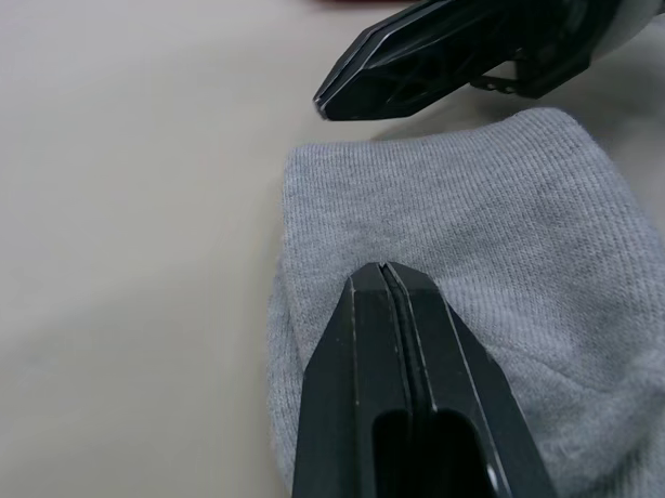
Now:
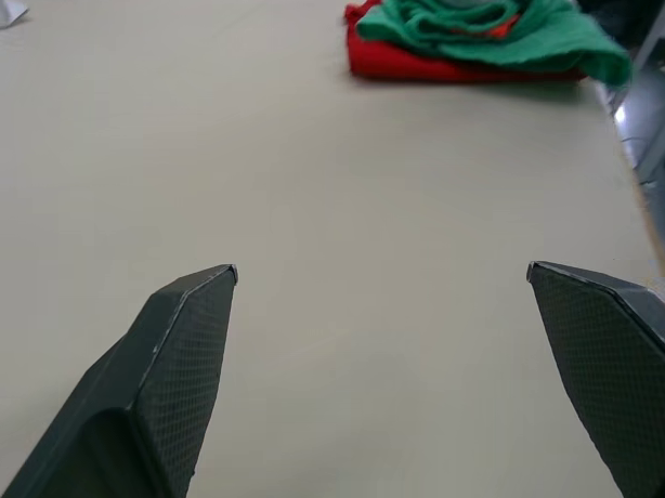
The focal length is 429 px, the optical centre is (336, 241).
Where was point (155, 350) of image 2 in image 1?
on the gripper
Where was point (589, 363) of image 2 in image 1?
on the gripper
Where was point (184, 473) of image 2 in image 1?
on the gripper
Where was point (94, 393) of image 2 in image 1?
on the gripper
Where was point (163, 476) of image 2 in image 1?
on the gripper
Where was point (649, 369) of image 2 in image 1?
on the gripper
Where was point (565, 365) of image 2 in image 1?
on the gripper
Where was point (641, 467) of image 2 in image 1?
on the gripper
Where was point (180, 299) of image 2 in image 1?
on the gripper
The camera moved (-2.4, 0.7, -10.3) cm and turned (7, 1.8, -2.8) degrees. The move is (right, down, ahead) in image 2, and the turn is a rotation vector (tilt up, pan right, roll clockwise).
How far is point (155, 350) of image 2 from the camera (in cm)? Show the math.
Match in image 1: it moves with the camera, so can't triangulate
Depth: about 6.2 cm
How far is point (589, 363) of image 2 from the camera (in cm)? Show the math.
Match in image 1: it moves with the camera, so can't triangulate
Depth: about 7.7 cm
